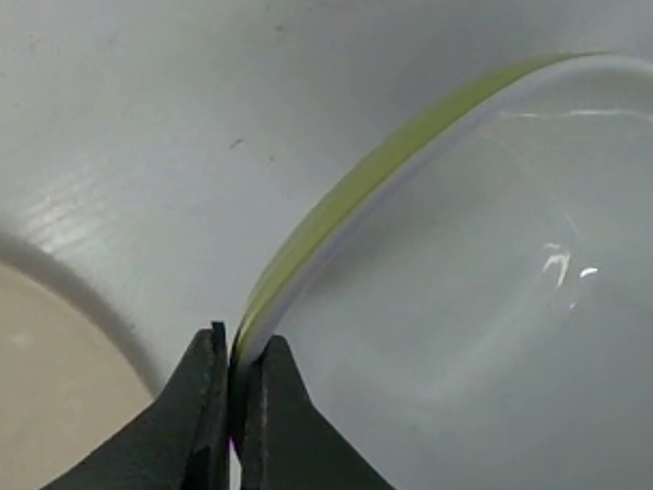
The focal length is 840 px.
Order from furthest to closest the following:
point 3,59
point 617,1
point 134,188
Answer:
1. point 617,1
2. point 134,188
3. point 3,59

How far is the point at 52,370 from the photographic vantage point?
0.898 ft

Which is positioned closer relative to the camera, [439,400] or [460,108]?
[460,108]

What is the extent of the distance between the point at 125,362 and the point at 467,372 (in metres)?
0.130

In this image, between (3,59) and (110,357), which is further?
(110,357)

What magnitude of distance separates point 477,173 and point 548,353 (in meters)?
0.051

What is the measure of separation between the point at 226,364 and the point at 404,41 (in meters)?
0.181

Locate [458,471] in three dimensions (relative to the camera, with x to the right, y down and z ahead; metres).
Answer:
(0.030, 0.052, 0.196)

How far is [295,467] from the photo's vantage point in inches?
3.41

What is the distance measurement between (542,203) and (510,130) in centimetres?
2.5

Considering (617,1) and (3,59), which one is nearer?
(3,59)

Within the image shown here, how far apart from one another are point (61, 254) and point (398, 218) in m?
0.139

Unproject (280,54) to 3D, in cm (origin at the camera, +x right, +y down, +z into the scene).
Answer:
(-1.5, -6.1, 26.8)

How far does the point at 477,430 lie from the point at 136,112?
14.1cm

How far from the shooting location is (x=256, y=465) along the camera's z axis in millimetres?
88

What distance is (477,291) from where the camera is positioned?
7.54 inches

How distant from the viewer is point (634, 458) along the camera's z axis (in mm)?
185

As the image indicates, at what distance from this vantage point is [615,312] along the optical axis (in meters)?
0.191

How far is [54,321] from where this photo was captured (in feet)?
0.880

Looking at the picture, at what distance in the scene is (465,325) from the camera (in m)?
0.194

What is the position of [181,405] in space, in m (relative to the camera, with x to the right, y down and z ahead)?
(-0.018, 0.020, 0.106)

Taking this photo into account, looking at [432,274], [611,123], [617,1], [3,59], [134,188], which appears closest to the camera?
[611,123]

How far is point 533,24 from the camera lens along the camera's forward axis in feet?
0.960
